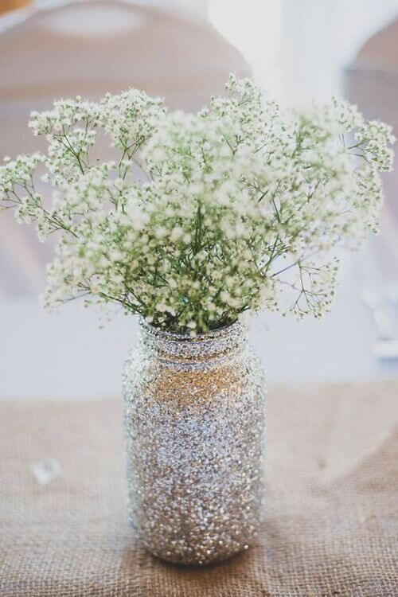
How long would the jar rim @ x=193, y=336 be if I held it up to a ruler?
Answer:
67 mm
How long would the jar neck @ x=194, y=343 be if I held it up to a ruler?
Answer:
72 mm
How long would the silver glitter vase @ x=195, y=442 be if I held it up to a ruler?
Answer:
161 mm
